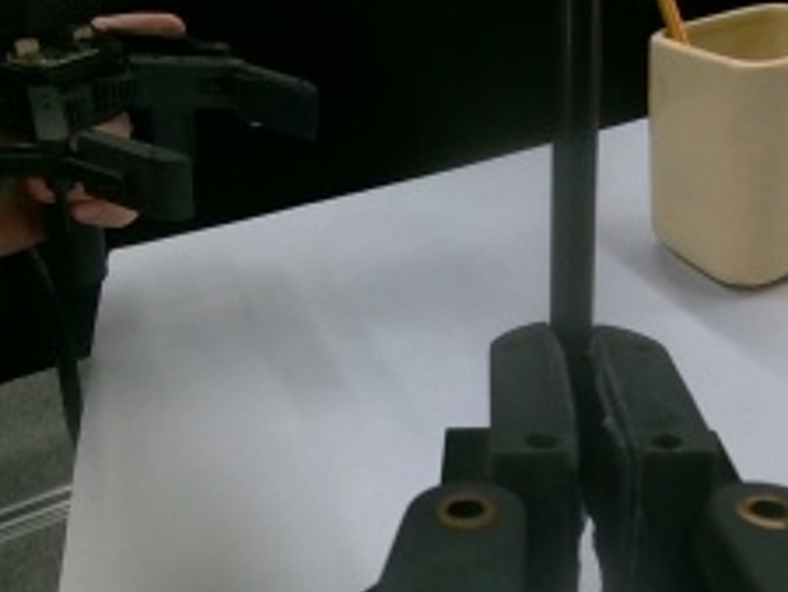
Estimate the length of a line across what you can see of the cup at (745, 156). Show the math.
True size ~ 13.9 cm
Edges: (729, 281), (766, 3)
Size in the image = sqrt((766 - 729)**2 + (281 - 3)**2) = 280 px
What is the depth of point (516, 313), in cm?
37.6
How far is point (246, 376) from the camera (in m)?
0.36
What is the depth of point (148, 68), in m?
0.32
